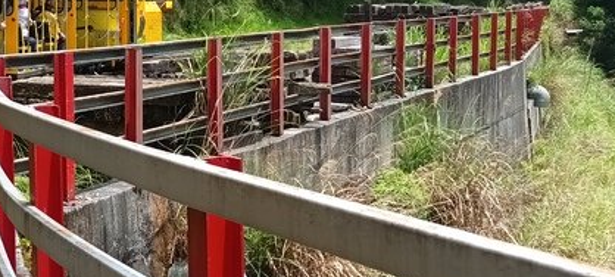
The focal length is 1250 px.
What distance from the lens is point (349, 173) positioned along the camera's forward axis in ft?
35.6

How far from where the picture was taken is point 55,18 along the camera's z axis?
18.9m

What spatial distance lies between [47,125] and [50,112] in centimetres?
211

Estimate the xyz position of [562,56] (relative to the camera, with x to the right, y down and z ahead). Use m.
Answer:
(5.34, -1.73, 27.00)

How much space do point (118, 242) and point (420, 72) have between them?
8.47 metres

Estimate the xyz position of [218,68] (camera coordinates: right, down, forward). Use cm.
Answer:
(-63, -49, 879)

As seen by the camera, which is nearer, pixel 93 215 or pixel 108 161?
pixel 108 161

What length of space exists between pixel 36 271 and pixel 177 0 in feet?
111

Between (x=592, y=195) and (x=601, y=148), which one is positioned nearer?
(x=592, y=195)

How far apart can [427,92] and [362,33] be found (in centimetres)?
202

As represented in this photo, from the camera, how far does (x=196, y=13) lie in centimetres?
3805

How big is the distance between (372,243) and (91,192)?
476 cm

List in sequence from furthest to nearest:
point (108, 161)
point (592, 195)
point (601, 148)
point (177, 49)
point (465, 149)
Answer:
1. point (601, 148)
2. point (592, 195)
3. point (465, 149)
4. point (177, 49)
5. point (108, 161)

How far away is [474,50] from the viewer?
52.7 feet

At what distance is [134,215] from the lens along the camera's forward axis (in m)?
6.79

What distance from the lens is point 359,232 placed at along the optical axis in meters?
2.07

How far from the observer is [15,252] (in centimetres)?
489

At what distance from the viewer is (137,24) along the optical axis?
2387 centimetres

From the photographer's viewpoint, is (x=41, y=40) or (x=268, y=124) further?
(x=41, y=40)

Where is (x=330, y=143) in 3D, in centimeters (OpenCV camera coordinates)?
(19, 4, 1077)

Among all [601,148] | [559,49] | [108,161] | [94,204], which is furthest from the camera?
[559,49]

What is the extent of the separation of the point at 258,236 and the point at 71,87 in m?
1.24

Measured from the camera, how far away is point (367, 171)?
36.3 ft
